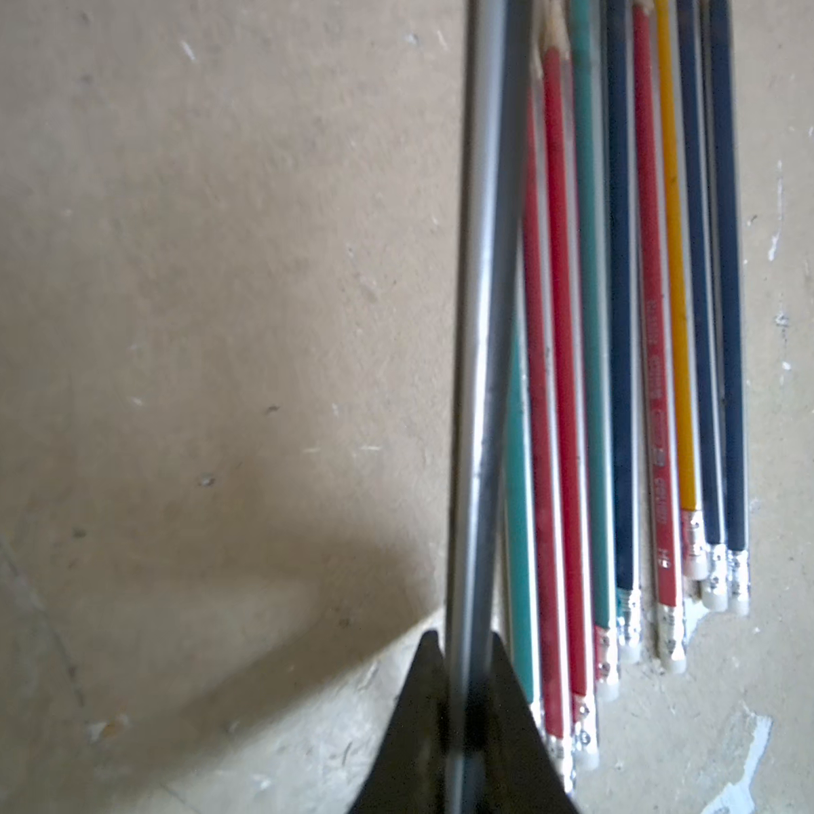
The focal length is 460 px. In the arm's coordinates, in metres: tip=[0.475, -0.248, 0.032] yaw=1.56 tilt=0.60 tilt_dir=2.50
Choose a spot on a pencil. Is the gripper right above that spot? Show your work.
Pencil: at (659, 371)
Where the gripper would land: (436, 629)
Error right in the image: about 0.062 m
Error up in the image: about 0.059 m
Image right, in the arm's axes = (cos(yaw), sin(yaw)) = (cos(1.56), sin(1.56)) = (0.011, 1.000)
Image up, in the arm's axes = (-sin(yaw), cos(yaw)) = (-1.000, 0.011)
Move = error right * image right + error up * image up = 0.062 * (0.011, 1.000) + 0.059 * (-1.000, 0.011) = (-0.058, 0.063) m
New position = tip + move = (0.475, -0.248) + (-0.058, 0.063) = (0.417, -0.185) m
Distance to move = sqrt((-0.058)^2 + 0.063^2) = 0.086 m
Lined up (within 0.02 m)? 0.086 >= 0.02, so no
